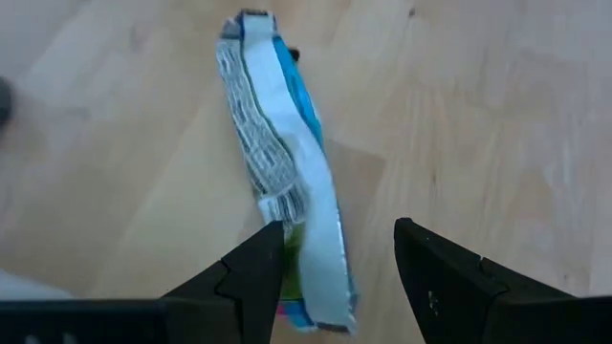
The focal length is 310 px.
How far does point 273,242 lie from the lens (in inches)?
3.45

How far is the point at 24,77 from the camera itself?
155mm

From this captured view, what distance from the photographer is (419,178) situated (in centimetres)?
13.7

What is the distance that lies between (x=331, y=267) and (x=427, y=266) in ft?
0.10

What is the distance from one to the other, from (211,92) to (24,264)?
0.10 metres

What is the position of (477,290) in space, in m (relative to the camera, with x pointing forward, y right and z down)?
(0.061, 0.034, 0.023)

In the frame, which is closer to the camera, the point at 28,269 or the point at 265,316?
the point at 265,316

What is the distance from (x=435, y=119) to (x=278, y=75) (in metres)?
0.08

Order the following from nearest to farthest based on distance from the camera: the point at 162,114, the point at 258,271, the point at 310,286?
the point at 258,271
the point at 310,286
the point at 162,114

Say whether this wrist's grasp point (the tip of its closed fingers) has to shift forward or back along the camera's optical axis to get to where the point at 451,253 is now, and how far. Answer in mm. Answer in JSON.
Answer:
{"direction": "back", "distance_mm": 33}

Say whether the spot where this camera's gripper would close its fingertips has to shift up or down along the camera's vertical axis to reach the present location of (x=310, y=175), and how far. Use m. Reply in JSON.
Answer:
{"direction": "up", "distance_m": 0.019}

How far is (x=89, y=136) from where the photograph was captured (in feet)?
0.47

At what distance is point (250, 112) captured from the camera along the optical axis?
117mm

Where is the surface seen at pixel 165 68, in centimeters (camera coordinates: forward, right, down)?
(15.7, -7.3, -5.4)

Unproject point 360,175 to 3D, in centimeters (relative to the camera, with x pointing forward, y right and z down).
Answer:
(13.7, 2.3, 0.0)

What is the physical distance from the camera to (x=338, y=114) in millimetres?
148

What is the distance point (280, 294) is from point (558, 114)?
155 millimetres

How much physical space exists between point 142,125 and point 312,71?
0.09m

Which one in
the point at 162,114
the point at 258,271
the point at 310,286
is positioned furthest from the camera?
the point at 162,114

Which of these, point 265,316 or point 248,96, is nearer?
point 265,316

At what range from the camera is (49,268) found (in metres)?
0.12

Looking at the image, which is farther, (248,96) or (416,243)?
(248,96)

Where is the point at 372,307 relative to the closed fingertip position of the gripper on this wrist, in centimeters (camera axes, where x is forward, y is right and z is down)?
(0.9, 1.4, 3.2)

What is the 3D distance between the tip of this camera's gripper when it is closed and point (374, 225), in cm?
2.6

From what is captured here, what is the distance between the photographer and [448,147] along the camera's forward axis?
14.2cm

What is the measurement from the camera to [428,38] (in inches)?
6.47

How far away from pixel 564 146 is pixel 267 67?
14.0 cm
